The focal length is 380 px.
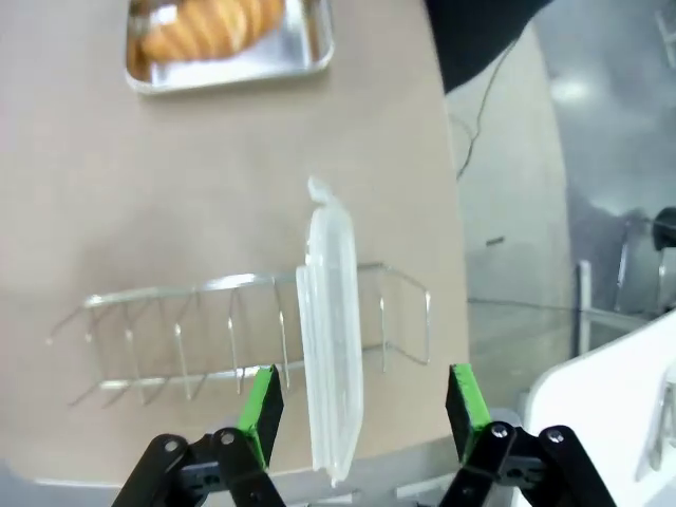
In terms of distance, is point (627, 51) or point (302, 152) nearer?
point (302, 152)

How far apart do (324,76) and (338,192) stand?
0.395 feet

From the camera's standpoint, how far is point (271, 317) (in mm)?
359

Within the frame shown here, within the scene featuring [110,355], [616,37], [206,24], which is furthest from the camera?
[616,37]

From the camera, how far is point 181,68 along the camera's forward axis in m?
0.320

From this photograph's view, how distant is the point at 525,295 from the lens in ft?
4.765

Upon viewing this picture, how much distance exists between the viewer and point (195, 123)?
0.330m

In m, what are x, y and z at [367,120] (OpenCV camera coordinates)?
(0.029, -0.143, 0.366)

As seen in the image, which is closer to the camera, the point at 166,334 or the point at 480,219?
the point at 166,334

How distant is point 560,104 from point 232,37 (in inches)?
66.99

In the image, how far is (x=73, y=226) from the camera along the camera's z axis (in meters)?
0.310

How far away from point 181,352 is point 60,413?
0.564 ft

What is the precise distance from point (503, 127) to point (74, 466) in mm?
1649

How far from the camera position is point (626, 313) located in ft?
5.312

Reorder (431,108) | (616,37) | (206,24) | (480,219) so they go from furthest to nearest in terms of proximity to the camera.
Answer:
(616,37), (480,219), (431,108), (206,24)

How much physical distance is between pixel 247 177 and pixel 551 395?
1.568 feet

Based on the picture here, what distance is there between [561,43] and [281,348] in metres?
1.971

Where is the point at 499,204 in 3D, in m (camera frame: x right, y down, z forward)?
(0.628, -0.232, 1.400)

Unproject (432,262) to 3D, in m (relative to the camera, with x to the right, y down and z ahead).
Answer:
(0.098, -0.001, 0.392)

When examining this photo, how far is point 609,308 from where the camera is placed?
158.4 cm

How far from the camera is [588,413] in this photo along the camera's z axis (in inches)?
19.00

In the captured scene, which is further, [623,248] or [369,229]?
[623,248]

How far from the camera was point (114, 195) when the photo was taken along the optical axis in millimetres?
317
